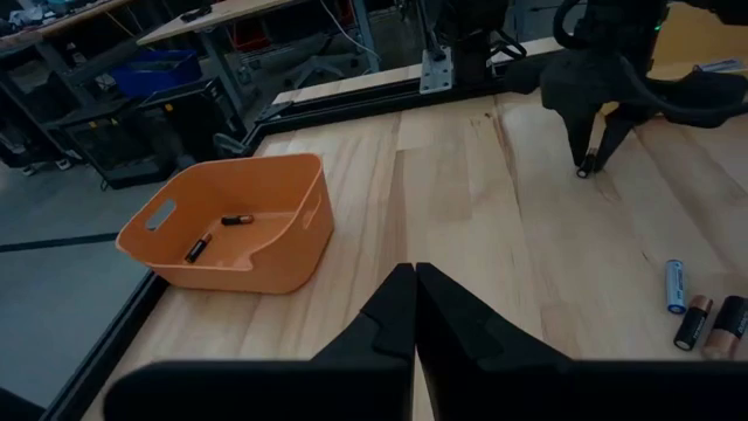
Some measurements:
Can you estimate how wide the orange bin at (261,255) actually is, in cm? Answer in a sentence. The estimated width of the orange bin at (261,255) is 22 centimeters.
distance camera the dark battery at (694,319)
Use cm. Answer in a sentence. The dark battery at (694,319) is at a depth of 25 centimeters.
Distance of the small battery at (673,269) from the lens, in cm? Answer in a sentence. Measured from the camera, the small battery at (673,269) is 28 centimeters away.
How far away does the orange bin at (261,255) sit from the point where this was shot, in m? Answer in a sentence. In this image, the depth of the orange bin at (261,255) is roughly 0.32 meters.
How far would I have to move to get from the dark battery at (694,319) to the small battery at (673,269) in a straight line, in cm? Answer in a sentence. The estimated distance from the small battery at (673,269) to the dark battery at (694,319) is 4 centimeters.
